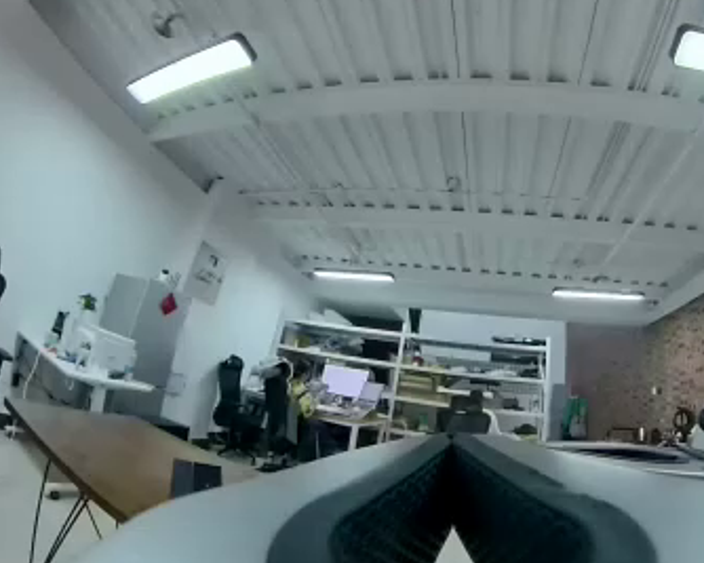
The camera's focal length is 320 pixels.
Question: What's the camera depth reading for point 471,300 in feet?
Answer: Around 14.6 ft.

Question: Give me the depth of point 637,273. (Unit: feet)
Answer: Around 9.7 ft.

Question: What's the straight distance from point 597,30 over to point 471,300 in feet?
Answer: Around 12.6 ft.

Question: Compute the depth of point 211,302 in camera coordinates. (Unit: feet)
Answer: Around 11.9 ft.

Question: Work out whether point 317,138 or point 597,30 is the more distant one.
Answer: Point 317,138.

